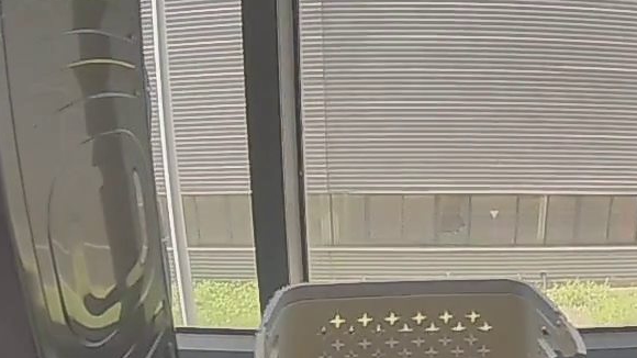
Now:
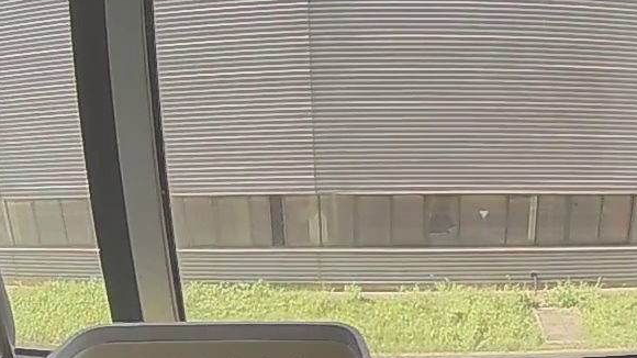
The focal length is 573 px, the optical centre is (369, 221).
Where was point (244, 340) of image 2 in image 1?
[427, 295]
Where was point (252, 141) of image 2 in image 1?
[388, 128]
